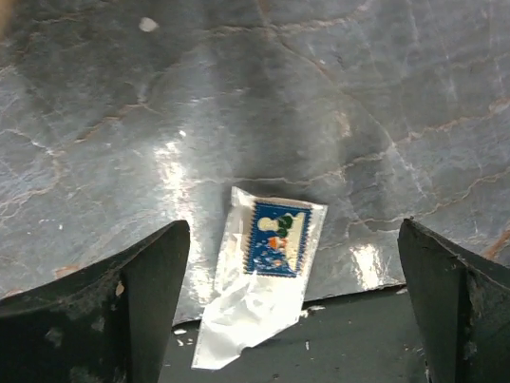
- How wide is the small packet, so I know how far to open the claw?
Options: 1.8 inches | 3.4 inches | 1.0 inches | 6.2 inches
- 1.8 inches
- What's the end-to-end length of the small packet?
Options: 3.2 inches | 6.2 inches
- 3.2 inches
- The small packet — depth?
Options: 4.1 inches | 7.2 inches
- 7.2 inches
